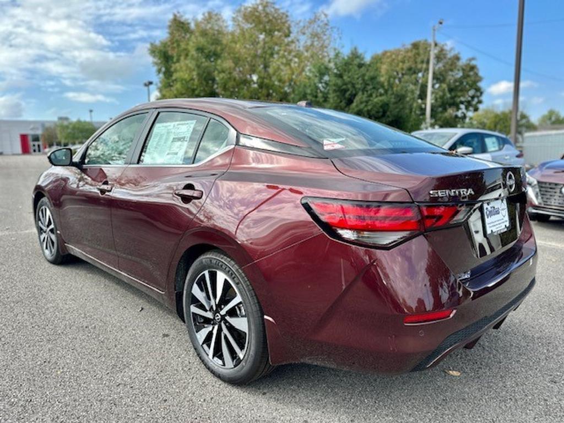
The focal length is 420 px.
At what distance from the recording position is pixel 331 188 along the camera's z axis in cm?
190

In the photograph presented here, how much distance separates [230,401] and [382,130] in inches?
79.5

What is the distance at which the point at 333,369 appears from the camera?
2.54 meters

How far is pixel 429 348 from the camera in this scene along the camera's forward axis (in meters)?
1.85

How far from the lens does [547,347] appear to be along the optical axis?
2.82 metres

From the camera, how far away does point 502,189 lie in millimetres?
2174

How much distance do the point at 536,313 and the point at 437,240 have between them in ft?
7.13

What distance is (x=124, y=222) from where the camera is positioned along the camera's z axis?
2994 millimetres

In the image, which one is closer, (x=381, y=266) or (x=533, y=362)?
(x=381, y=266)

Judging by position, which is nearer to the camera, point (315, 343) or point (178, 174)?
point (315, 343)

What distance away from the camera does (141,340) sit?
289 centimetres

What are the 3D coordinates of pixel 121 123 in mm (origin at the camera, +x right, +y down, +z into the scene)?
(-1334, -737, 3527)

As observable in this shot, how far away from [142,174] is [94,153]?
3.62ft

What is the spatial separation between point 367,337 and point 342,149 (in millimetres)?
982

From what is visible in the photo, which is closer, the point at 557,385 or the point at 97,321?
the point at 557,385

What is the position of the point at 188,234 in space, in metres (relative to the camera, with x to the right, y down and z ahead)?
(-0.53, 0.13, 2.42)

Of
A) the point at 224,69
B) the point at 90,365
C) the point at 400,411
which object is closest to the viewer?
the point at 400,411

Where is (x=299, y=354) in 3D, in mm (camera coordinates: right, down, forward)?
(84, 694, 2055)

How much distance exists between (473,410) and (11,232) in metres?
6.39

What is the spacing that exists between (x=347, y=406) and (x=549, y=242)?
5029mm

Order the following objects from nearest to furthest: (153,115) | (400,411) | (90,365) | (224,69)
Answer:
1. (400,411)
2. (90,365)
3. (153,115)
4. (224,69)

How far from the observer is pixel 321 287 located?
1.88 m

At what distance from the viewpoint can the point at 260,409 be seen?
217cm
